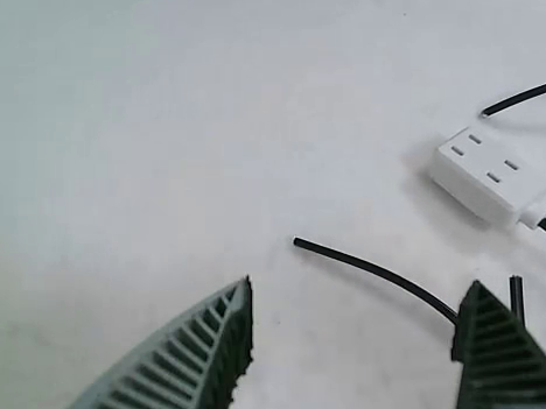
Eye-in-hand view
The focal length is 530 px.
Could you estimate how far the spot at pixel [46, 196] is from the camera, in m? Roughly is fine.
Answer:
0.27m
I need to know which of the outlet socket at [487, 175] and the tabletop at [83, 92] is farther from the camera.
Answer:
the tabletop
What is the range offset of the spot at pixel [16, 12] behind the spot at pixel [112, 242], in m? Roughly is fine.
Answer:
0.09m
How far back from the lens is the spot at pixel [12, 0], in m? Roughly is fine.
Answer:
0.35m
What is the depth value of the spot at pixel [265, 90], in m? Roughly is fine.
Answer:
0.30m
